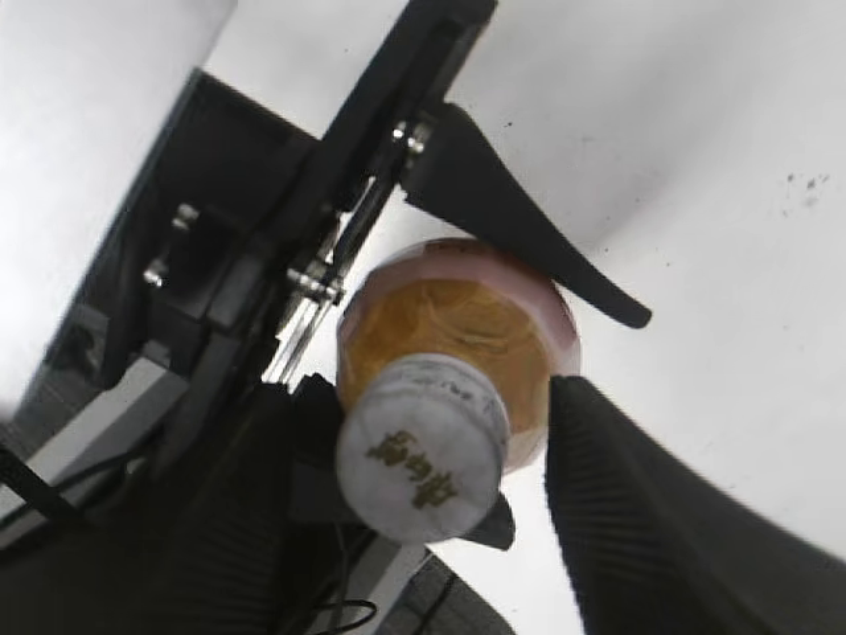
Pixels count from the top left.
Find the depth of the white-grey cap. [millimeters] Just the number.
105
What's the sideways correction so the jaws line up with the bottle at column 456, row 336, in millimeters?
right by 9
How much farther forward along the gripper's pointing direction is the bottle than the fingertips, in millimeters? Just the number.
25
